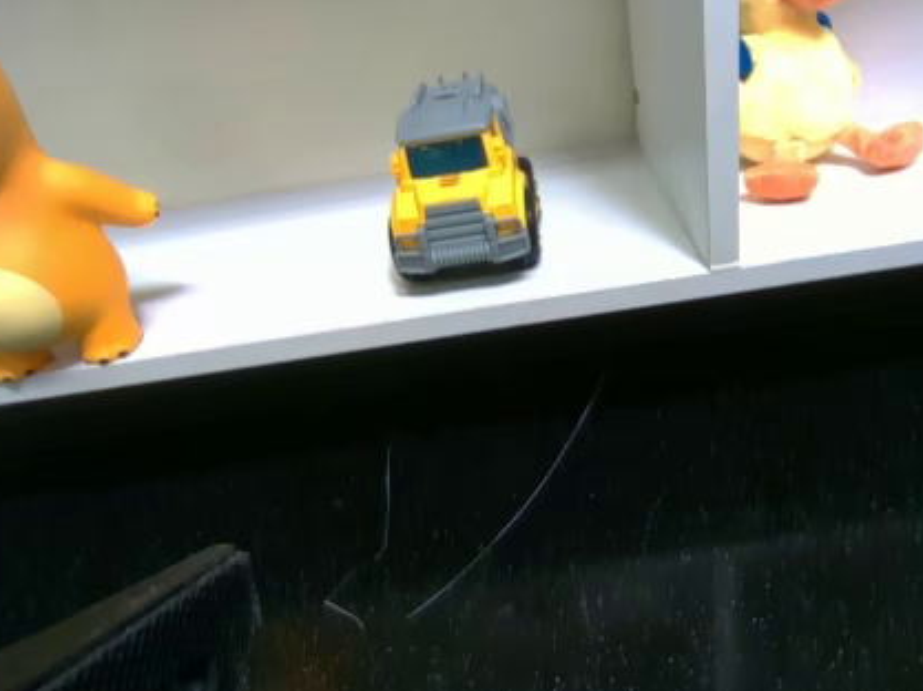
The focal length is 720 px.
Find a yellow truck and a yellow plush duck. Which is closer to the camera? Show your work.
Yellow truck: at (463, 224), depth ~ 29.1 cm
Yellow plush duck: at (797, 67), depth ~ 34.0 cm
Compare the depths: 29.1 < 34.0
Closer: yellow truck
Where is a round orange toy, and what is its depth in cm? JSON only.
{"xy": [1, 211], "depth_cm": 26.2}
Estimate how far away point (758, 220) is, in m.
0.33
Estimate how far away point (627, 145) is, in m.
0.45
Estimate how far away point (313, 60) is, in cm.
42.6
